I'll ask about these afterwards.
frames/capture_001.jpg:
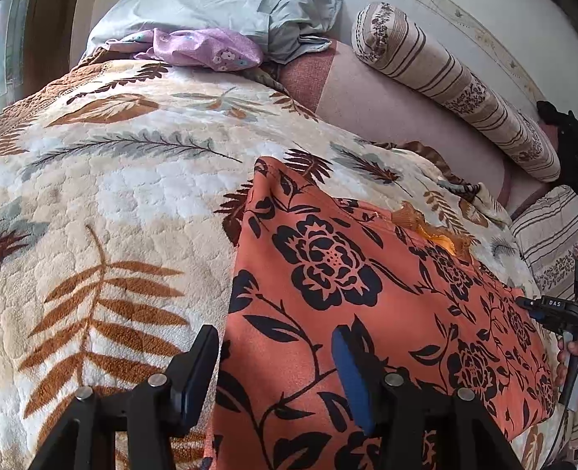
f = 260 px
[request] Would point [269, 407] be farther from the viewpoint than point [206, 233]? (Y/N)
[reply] N
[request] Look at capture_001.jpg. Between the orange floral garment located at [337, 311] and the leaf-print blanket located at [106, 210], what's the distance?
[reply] That's roughly 18.6 centimetres.
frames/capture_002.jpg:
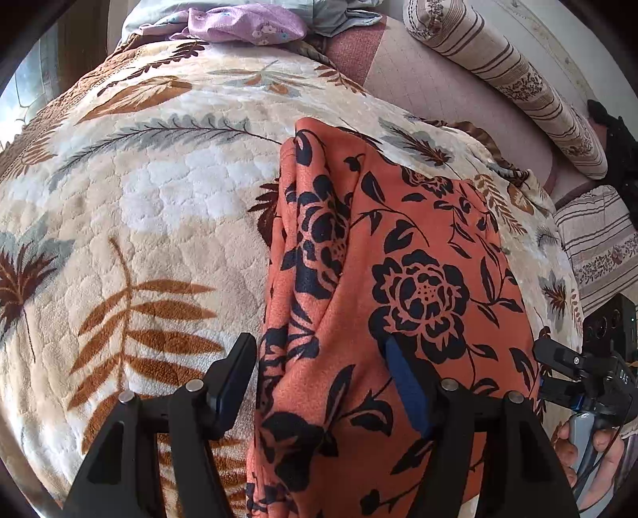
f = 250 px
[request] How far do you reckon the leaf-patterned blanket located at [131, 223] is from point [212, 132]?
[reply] 12.5 centimetres
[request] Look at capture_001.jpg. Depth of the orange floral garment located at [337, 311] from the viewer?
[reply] I'd estimate 15.1 centimetres.
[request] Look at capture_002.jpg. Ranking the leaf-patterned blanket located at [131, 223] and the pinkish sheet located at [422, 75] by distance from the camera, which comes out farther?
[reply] It's the pinkish sheet.
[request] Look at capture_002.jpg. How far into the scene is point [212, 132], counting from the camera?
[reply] Its depth is about 19.5 centimetres.
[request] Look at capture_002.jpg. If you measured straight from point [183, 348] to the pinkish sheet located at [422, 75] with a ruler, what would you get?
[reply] roughly 59.6 centimetres
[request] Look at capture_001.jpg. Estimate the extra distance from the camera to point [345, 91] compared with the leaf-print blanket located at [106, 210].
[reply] Roughly 34.4 centimetres.
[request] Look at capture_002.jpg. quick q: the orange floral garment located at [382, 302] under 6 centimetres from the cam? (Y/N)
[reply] N
